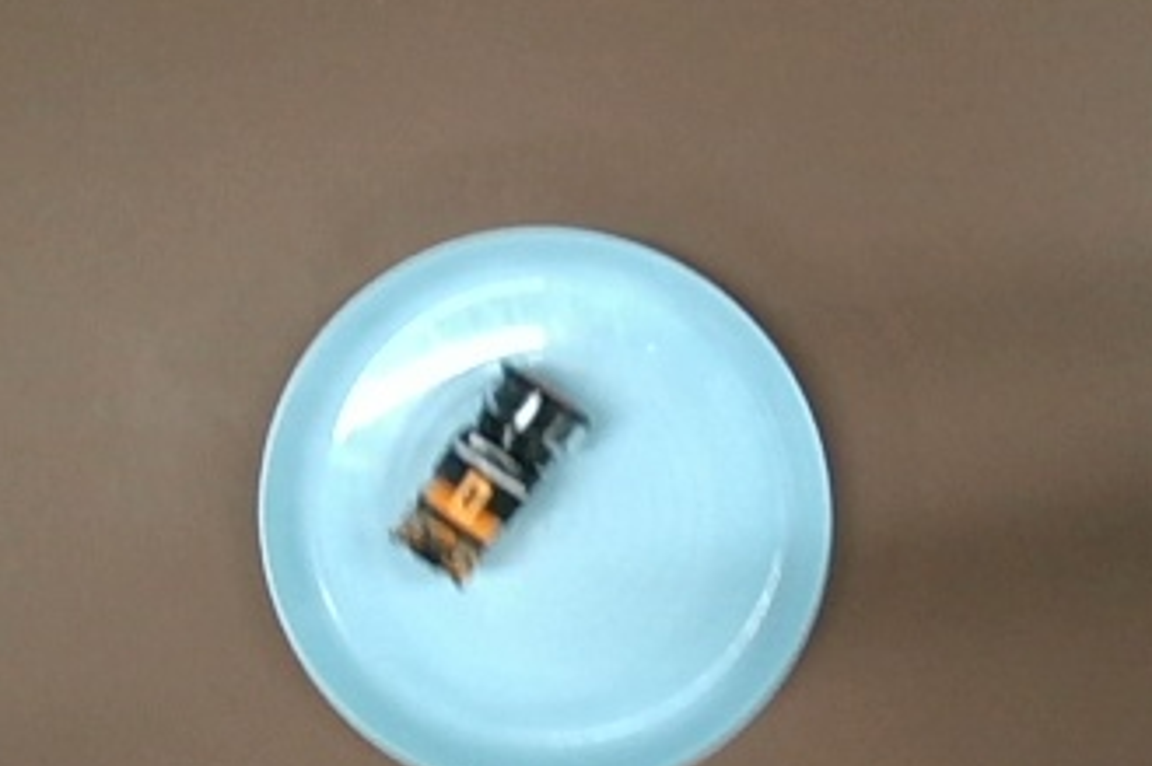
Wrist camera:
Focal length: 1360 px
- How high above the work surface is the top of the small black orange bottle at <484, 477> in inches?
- 1.5 inches
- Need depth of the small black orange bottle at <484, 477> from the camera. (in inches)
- 16.6 inches
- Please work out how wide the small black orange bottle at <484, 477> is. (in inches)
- 1.1 inches
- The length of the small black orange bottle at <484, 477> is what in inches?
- 2.6 inches
